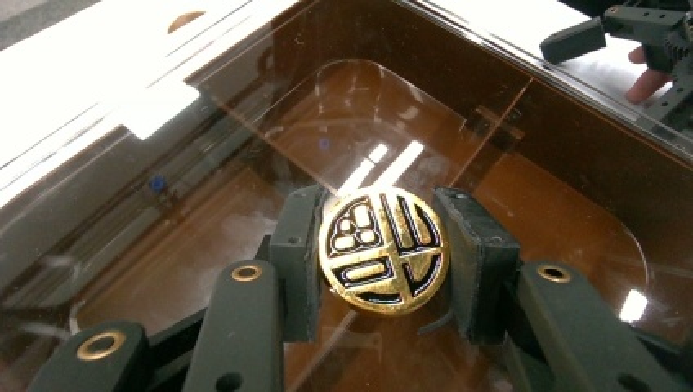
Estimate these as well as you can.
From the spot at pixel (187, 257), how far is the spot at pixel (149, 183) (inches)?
1.7 in
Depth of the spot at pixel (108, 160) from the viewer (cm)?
16.3 cm
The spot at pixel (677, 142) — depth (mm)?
173 mm
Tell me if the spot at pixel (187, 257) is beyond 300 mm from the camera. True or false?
False
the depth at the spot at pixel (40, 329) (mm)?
169 mm
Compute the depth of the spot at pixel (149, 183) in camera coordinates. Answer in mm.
188 mm
